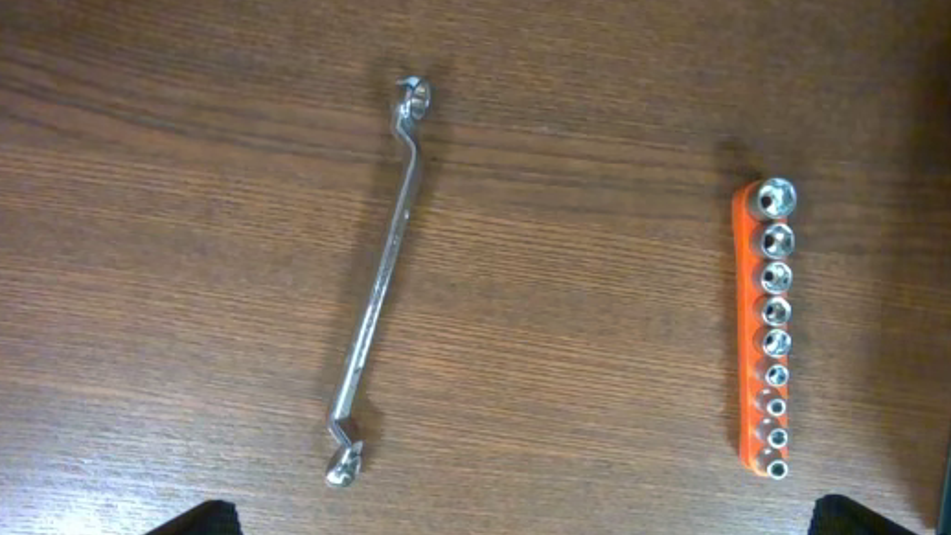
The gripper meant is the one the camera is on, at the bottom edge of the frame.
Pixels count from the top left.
Distance and direction, both horizontal and vertical, from the gripper's aim to the wrench?

4.6 centimetres left; 4.4 centimetres up

Would the hand remain short of the wrench following a 9.7 centimetres forward move along its axis?

Yes

